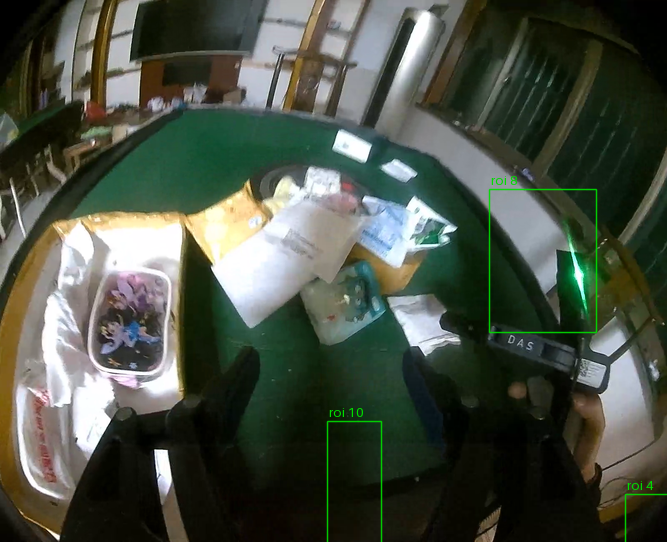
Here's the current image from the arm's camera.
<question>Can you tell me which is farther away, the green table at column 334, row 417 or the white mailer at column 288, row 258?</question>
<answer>white mailer</answer>
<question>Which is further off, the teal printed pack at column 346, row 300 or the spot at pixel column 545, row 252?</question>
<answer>spot at pixel column 545, row 252</answer>
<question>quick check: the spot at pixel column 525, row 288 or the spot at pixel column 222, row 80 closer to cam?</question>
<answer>spot at pixel column 525, row 288</answer>
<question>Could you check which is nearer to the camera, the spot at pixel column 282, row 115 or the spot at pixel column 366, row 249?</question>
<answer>spot at pixel column 366, row 249</answer>
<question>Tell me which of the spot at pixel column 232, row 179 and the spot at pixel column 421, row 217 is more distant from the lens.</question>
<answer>spot at pixel column 232, row 179</answer>
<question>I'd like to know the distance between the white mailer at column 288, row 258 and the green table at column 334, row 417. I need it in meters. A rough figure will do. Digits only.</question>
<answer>0.13</answer>
